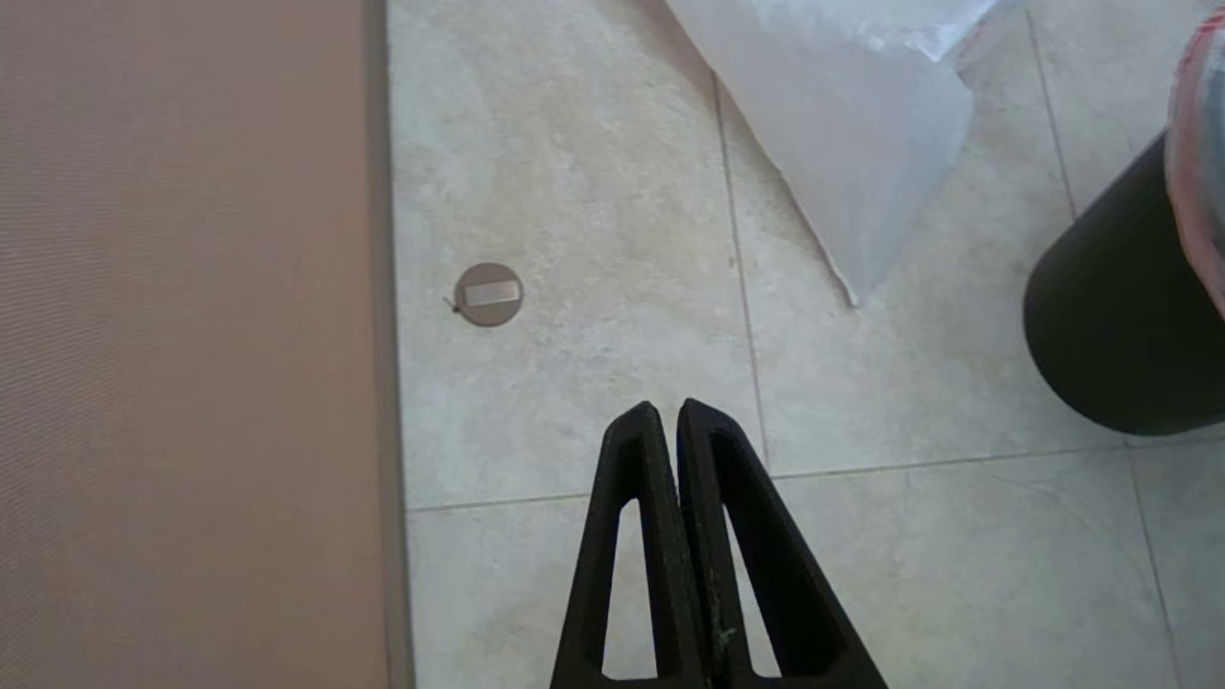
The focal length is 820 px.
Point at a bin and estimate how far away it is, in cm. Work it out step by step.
Pixel: (1134, 341)
Endpoints: (1075, 220), (1218, 423)
Apparent size = √((1218 - 1075)² + (423 - 220)²) = 248 px
Real size ≈ 19.0 cm
Distance = focal length × real size / apparent size = 820 × 19.0 / 248 = 62.8 cm
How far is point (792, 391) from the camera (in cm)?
69.3
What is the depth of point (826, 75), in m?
0.625
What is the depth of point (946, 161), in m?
0.637
